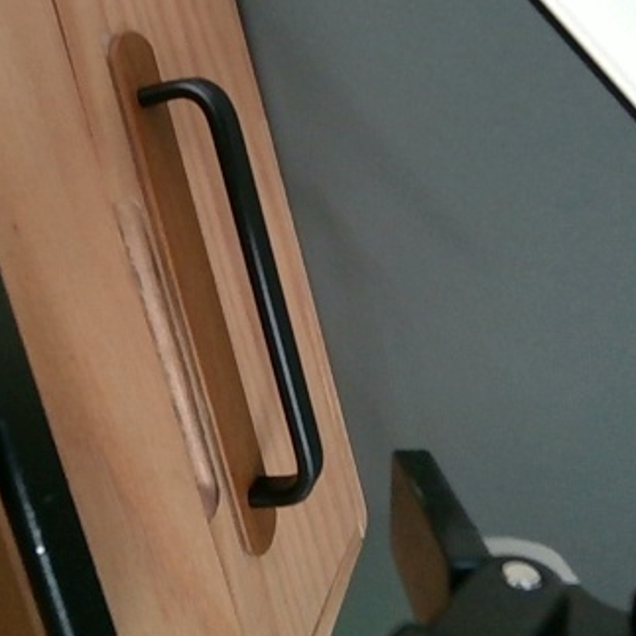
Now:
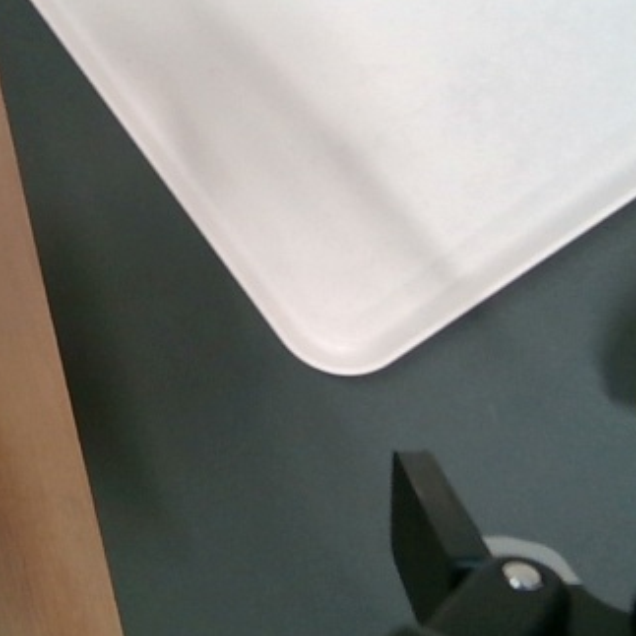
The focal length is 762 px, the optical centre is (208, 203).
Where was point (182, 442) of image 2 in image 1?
[598, 361]
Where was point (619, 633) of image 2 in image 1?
on the gripper
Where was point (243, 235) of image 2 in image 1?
out of view
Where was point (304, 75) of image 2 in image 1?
out of view
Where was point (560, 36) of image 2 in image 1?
out of view
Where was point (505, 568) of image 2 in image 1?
on the gripper
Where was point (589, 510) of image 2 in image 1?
out of view
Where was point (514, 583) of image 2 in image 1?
on the gripper
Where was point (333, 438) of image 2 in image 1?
out of view
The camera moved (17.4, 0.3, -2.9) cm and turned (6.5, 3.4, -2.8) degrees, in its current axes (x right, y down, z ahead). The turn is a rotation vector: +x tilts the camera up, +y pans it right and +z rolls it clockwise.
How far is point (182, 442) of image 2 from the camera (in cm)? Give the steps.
In image 1: (598, 361)
Lens distortion: small
With the camera's turn undone = (598, 361) rotated by (-6.5, -3.4, 2.8) degrees = (544, 466)
Parallax in x = 544 - 182 = 362 px
Pixels from centre = 544 - 208 = 336 px
Depth = (focal length * move right - pixels from centre * move ahead) / parallax = (762 * 17.4 - 336 * (-2.9)) / 362 = (13258.8 - (-974.4)) / 362 = 14233.2 / 362 = 39.3 cm
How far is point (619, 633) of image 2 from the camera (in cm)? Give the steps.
In image 1: it moves with the camera, so can't triangulate
Estimated depth ~ 9.1 cm
